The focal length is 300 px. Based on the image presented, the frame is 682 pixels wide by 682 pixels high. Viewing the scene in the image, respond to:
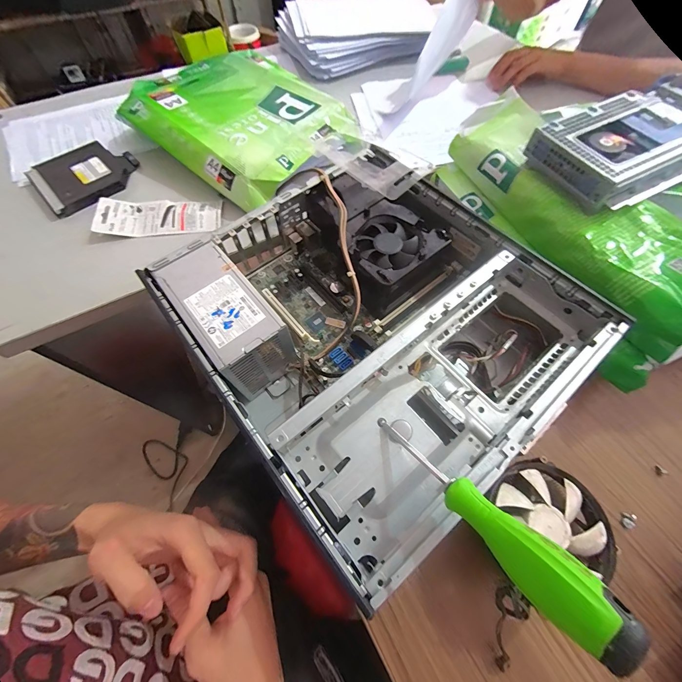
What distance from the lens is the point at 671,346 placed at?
0.294m

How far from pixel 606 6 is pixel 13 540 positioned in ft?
4.939

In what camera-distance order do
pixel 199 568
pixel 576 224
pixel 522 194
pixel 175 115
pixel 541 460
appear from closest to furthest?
pixel 199 568
pixel 541 460
pixel 576 224
pixel 522 194
pixel 175 115

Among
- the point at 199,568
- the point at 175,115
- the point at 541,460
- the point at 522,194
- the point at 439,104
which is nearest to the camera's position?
the point at 199,568

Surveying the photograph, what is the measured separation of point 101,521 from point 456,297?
1.280 ft

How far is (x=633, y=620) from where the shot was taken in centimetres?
12.4

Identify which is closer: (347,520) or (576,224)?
(347,520)

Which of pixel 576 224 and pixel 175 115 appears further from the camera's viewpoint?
pixel 175 115

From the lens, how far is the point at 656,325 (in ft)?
0.969

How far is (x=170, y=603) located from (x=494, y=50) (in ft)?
4.137

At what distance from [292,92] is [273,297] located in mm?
401

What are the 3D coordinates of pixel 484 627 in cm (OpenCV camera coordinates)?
(12.4, 24.8, 26.1)

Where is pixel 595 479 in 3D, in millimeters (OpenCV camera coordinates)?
(268, 146, 318)

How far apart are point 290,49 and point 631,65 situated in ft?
2.467

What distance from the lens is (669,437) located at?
336 millimetres

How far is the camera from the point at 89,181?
20.24 inches

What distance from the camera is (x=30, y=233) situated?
489 mm

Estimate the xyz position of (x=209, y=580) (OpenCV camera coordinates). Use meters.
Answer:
(-0.099, 0.180, 0.227)

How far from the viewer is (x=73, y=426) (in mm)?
1116

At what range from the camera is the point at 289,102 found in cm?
52.0

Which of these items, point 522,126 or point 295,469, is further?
point 522,126

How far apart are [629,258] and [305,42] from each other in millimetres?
786

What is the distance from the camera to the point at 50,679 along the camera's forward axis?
0.201m
